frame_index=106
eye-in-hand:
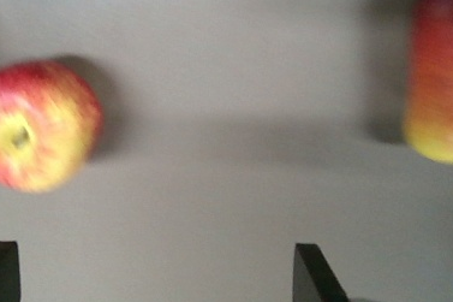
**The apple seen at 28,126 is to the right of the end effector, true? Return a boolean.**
False

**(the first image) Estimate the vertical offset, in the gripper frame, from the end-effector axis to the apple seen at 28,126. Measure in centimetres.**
Up 3.6 centimeters.

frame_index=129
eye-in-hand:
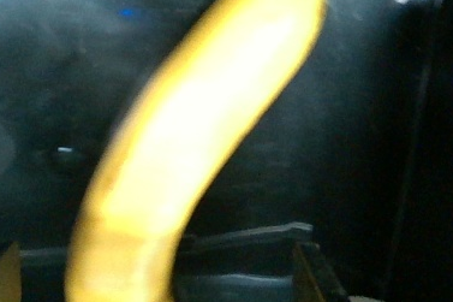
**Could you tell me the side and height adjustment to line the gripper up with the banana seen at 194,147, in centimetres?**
Right 1.3 centimeters / up 4.4 centimeters.

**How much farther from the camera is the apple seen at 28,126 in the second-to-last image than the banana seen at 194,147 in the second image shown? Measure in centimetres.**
8.7 centimeters.

